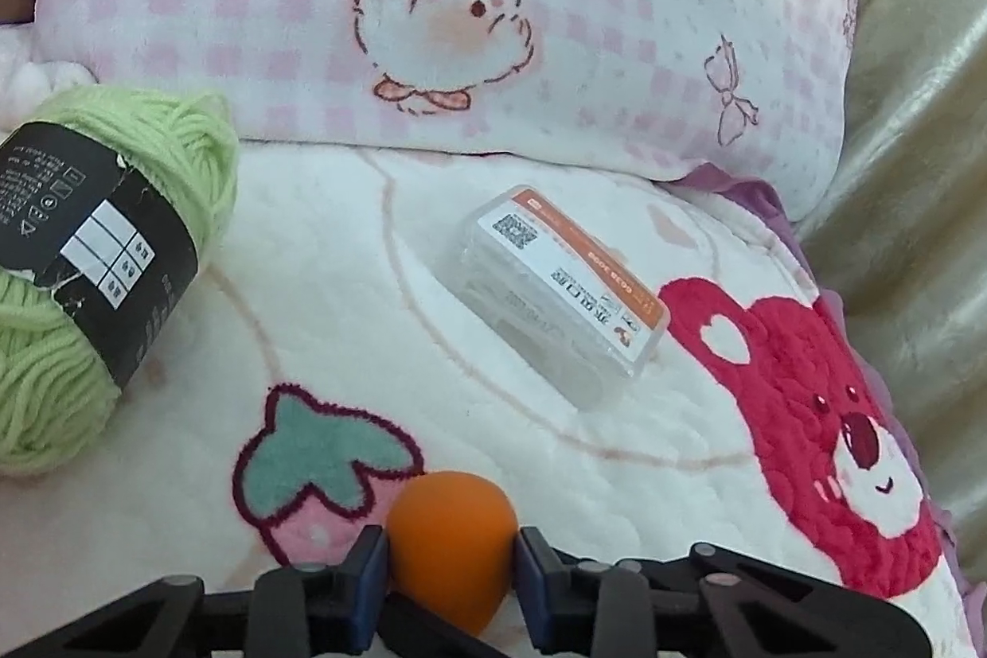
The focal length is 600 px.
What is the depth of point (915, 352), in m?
0.510
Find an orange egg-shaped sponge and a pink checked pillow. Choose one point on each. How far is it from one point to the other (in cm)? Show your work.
Orange egg-shaped sponge: at (451, 524), depth ≈ 14.2 cm
Pink checked pillow: at (646, 43), depth ≈ 29.1 cm
Difference in the image plane ≈ 27.0 cm
Depth difference = 29.1 − 14.2 = 14.9 cm
Straight-line distance = √(difference in the image plane² + depth difference²) = √(27.0² + 14.9²) = 30.8 cm
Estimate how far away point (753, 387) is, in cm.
27.8
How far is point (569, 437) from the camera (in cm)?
22.0
